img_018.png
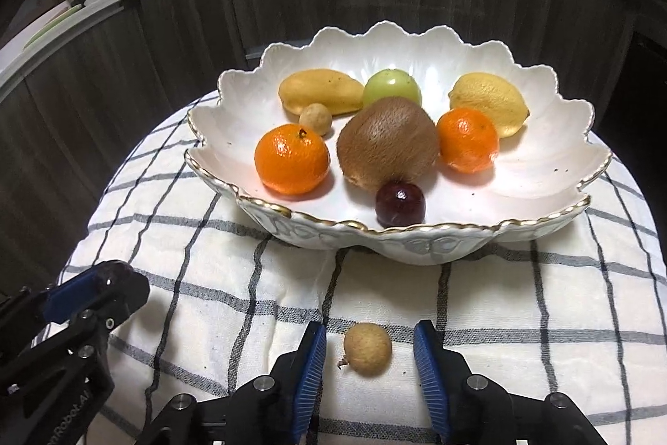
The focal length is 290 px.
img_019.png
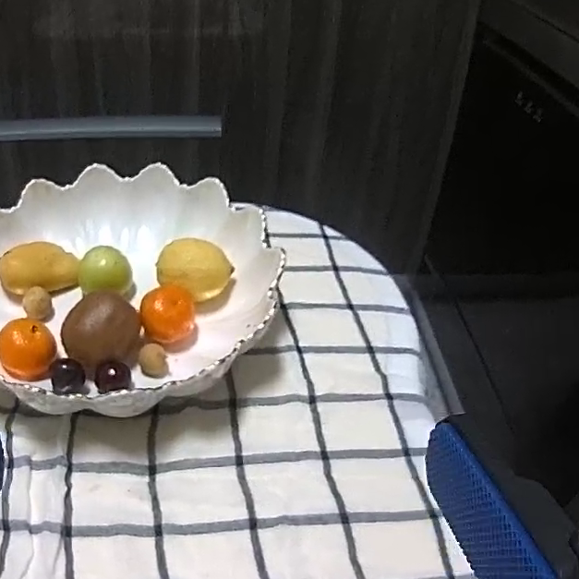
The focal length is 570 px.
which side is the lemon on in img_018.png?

right

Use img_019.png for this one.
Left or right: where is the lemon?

left

